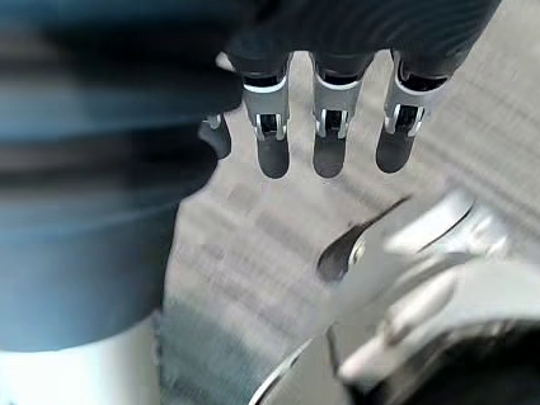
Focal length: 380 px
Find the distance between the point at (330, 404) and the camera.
100 mm
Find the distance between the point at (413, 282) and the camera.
136 mm
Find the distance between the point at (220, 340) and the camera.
598 mm
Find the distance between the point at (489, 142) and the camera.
564 mm
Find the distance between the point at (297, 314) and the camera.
583 mm
